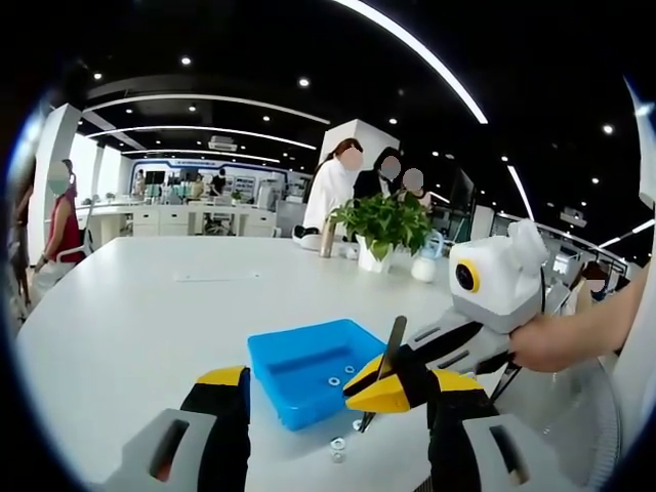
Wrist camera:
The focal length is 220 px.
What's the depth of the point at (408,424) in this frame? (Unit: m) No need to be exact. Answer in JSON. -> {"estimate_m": 0.20}
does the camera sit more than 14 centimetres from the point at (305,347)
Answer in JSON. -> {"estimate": true}
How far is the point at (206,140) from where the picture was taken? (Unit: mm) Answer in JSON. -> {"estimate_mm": 3806}
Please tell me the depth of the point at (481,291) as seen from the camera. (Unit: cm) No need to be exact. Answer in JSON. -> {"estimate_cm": 13}
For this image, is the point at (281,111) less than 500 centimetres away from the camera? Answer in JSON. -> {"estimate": true}
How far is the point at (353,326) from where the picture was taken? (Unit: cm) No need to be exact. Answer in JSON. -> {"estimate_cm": 33}
